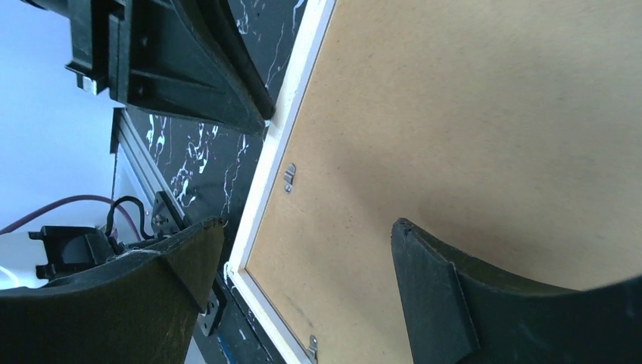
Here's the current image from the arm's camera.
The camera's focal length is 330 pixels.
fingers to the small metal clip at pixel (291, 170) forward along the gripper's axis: 8 cm.
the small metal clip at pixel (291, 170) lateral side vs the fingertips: Left.
